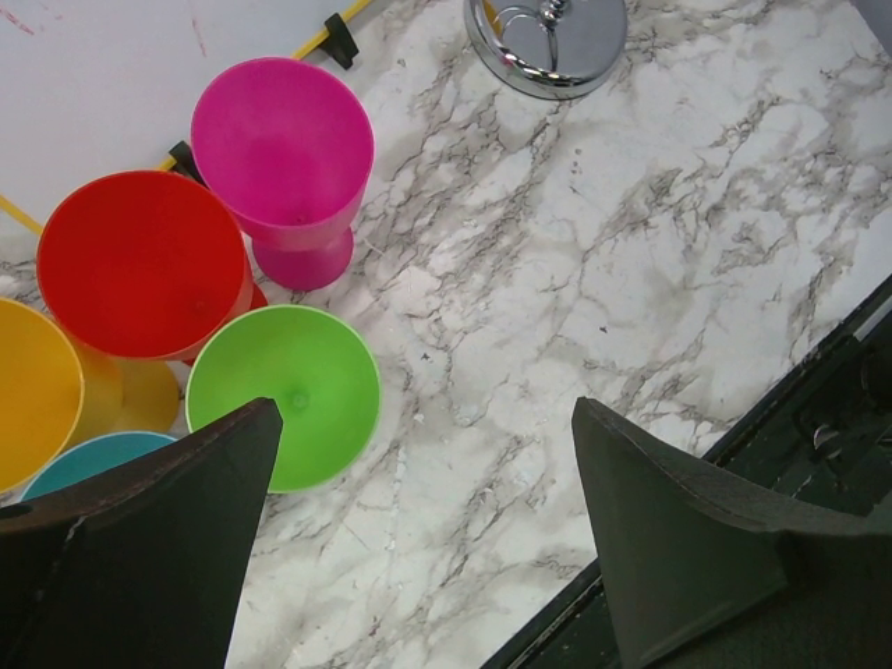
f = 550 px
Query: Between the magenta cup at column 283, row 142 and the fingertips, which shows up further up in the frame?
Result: the magenta cup at column 283, row 142
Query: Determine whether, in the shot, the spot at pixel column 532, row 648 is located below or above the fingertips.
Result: below
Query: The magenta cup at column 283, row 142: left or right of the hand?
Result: left
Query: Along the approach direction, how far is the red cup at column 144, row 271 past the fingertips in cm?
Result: 13.7
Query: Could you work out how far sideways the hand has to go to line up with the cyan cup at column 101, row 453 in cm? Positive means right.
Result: -14.4
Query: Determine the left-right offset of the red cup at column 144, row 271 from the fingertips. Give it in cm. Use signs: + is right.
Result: -16.0
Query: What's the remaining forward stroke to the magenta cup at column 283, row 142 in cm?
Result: 20.9
